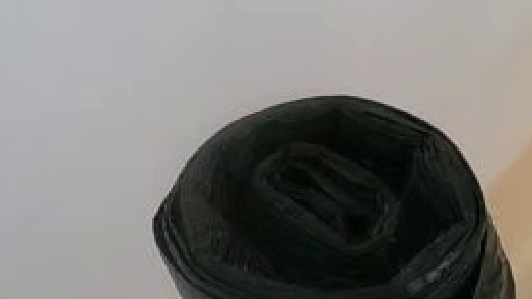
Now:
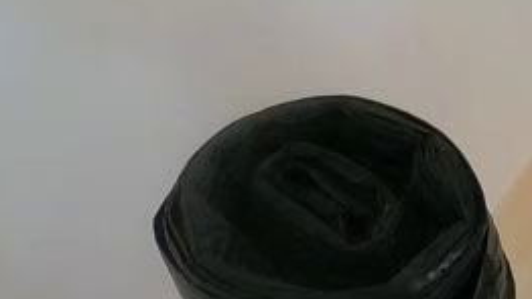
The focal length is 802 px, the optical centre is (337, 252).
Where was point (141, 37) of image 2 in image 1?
out of view
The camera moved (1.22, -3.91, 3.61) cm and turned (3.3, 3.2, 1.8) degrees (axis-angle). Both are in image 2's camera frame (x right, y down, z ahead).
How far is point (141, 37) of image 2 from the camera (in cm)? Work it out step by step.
Match in image 1: out of view, so can't triangulate
Depth ≈ 22.7 cm
